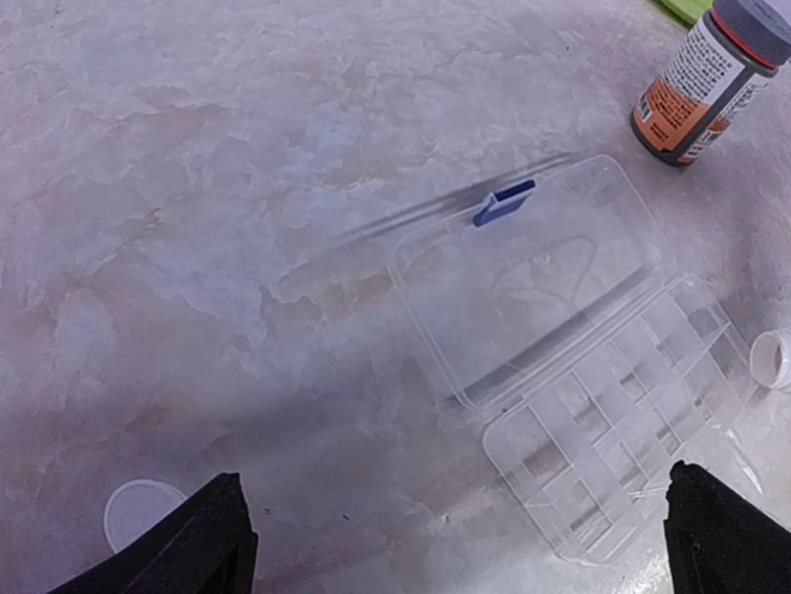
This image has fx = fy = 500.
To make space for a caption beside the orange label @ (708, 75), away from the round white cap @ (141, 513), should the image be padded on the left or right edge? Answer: right
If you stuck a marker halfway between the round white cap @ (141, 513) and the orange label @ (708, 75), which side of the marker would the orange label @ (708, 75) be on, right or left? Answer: right
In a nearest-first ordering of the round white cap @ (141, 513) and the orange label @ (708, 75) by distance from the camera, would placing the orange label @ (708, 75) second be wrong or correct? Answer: correct
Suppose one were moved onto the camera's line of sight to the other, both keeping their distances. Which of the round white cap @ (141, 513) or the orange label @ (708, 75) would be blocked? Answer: the orange label
